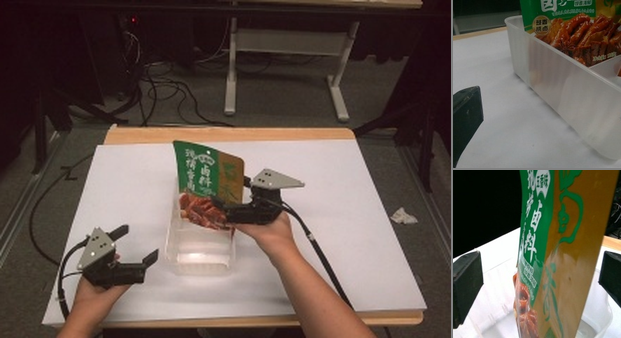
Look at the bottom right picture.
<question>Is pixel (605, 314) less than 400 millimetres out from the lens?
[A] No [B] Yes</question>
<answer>B</answer>
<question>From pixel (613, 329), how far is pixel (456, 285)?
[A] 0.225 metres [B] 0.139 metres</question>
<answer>A</answer>
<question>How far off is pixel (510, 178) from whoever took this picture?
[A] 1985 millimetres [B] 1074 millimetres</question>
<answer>B</answer>
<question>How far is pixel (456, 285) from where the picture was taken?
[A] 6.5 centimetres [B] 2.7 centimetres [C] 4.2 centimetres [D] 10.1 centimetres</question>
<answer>A</answer>
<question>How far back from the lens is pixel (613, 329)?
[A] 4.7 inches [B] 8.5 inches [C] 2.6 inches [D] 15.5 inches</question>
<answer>B</answer>
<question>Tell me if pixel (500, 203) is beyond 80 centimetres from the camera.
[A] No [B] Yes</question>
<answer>B</answer>
